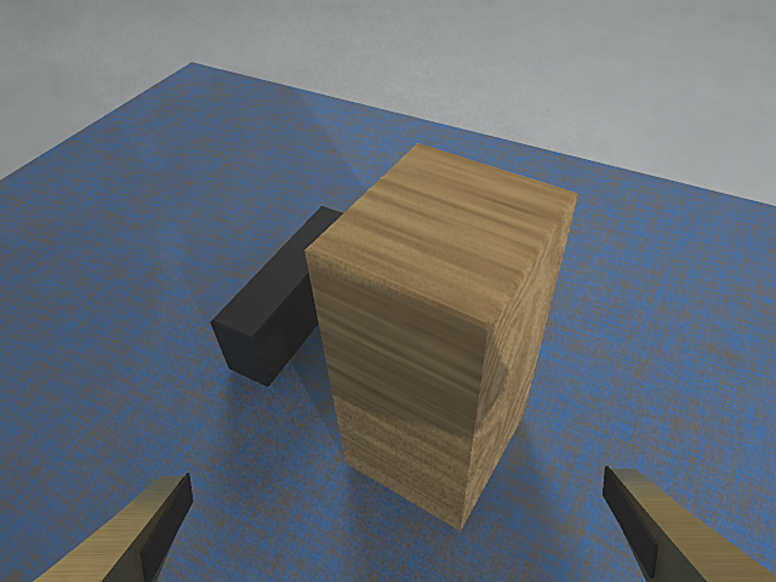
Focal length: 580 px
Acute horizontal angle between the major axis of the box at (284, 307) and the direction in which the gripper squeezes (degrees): 61 degrees
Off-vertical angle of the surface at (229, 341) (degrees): 0 degrees
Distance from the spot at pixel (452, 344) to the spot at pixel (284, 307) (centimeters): 10.2 cm
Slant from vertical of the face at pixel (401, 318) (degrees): 0 degrees
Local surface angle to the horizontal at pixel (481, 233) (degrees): 0 degrees
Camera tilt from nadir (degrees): 43 degrees
